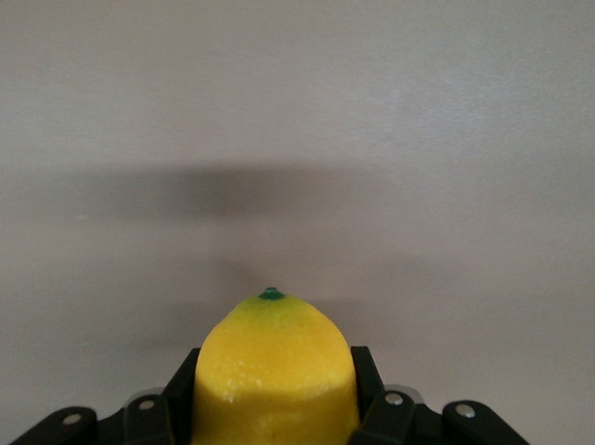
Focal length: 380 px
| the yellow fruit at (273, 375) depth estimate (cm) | 11.2 |
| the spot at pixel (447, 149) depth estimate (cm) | 19.5 |
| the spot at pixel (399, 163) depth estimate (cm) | 19.8 |
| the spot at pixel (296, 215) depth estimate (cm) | 20.8 |
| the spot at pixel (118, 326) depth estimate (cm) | 23.1 |
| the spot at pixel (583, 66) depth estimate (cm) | 18.2 |
